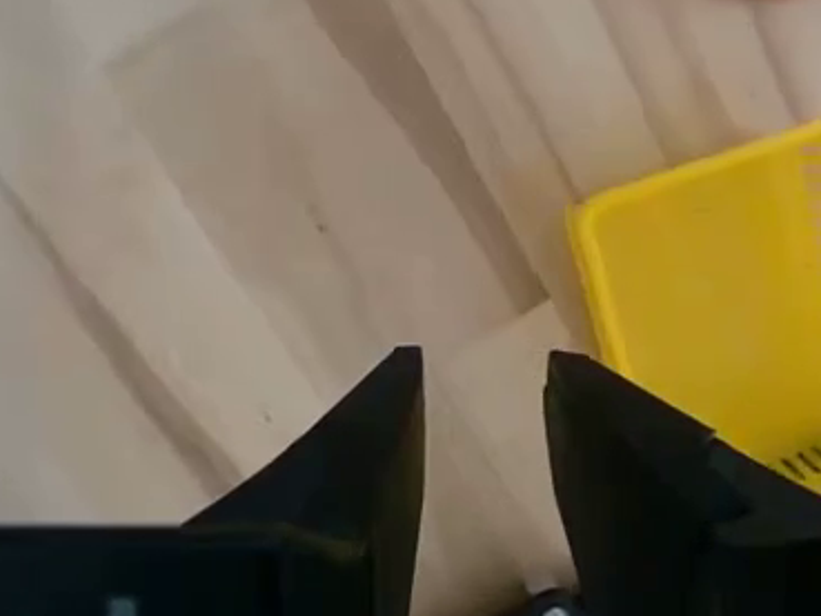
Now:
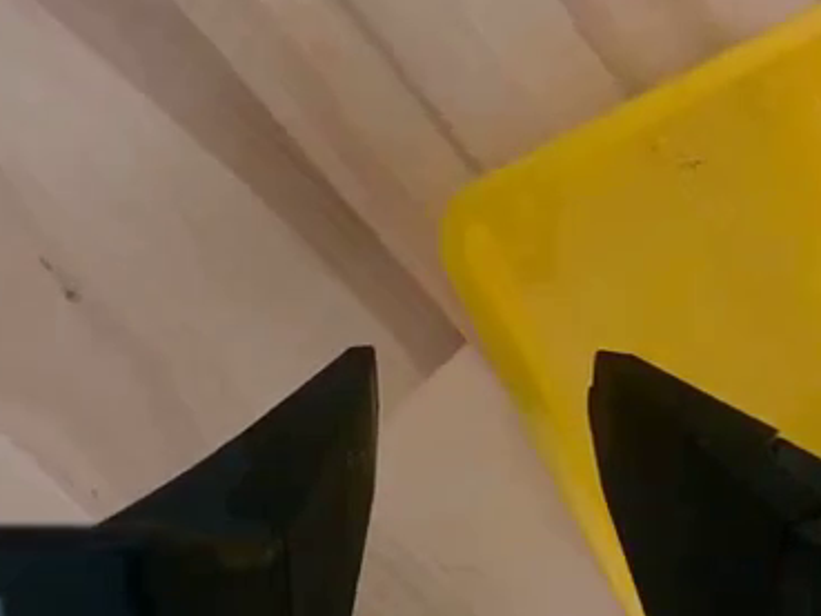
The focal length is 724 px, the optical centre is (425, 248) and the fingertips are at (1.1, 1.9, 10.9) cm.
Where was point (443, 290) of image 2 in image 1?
[543, 262]
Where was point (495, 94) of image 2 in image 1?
[591, 148]
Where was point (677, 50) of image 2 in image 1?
[702, 136]
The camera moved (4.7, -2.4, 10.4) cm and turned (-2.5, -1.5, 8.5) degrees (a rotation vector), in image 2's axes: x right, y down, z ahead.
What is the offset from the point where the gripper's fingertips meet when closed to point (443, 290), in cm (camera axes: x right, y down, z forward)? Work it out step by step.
Match in image 1: (543, 262)
Lens distortion: small
With the camera's turn undone = (543, 262) rotated by (2.5, 1.5, -8.5) degrees = (561, 211)
Shift in x = 561 - 443 = 118 px
Pixels from centre = 561 - 425 = 136 px
Depth = (focal length · move right - pixels from centre · move ahead) / shift = (724 · 4.7 - 136 · 10.4) / 118 = (3402.8 - 1414.4) / 118 = 1988.4 / 118 = 16.9 cm
Right of the camera = (x - centre x) · depth / focal length = (443 - 425) · 16.9 / 724 = 0.4 cm
Down from the camera = (y - centre y) · depth / focal length = (290 - 248) · 16.9 / 724 = 1.0 cm
Offset = (right, down, depth) - fingertips = (0.4, 1.0, 16.9) - (1.1, 1.9, 10.9) = (-0.7, -0.9, 6.0) cm
Between the fingers? no
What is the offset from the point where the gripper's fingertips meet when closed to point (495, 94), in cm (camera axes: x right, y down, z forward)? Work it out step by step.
Match in image 1: (591, 148)
Lens distortion: small
With the camera's turn undone = (591, 148) rotated by (2.5, 1.5, -8.5) degrees = (593, 90)
Shift in x = 593 - 495 = 98 px
Pixels from centre = 593 - 425 = 168 px
Depth = (focal length · move right - pixels from centre · move ahead) / shift = (724 · 4.7 - 168 · 10.4) / 98 = (3402.8 - 1747.2) / 98 = 1655.6 / 98 = 16.9 cm
Right of the camera = (x - centre x) · depth / focal length = (495 - 425) · 16.9 / 724 = 1.6 cm
Down from the camera = (y - centre y) · depth / focal length = (94 - 248) · 16.9 / 724 = -3.6 cm
Offset = (right, down, depth) - fingertips = (1.6, -3.6, 16.9) - (1.1, 1.9, 10.9) = (0.5, -5.5, 6.0) cm
Between the fingers? no
